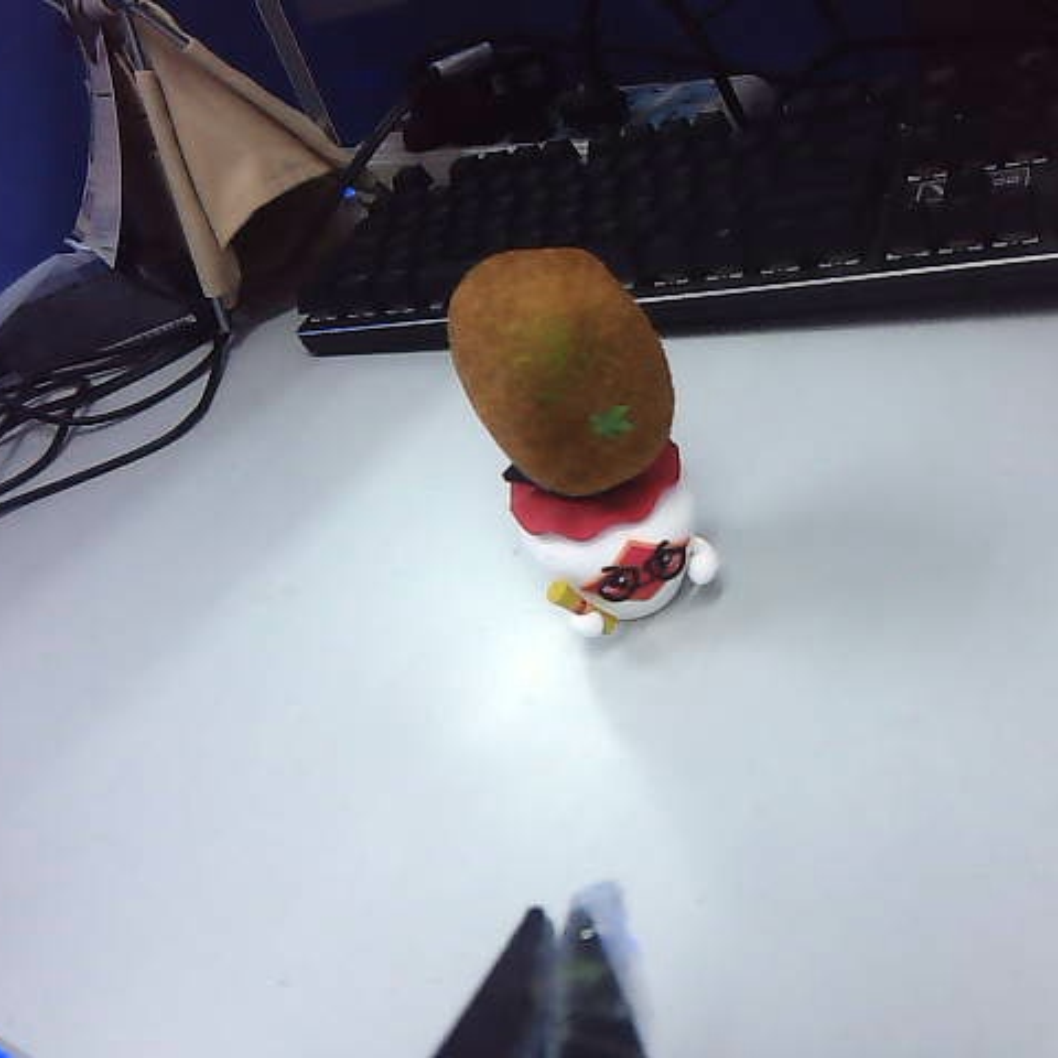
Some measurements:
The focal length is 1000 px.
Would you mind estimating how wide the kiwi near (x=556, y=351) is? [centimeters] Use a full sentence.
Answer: From the image, the width of the kiwi near (x=556, y=351) is estimated at 4.8 centimeters.
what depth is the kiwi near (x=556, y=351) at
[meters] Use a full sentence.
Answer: Looking through the camera, the kiwi near (x=556, y=351) is about 0.236 meters away.
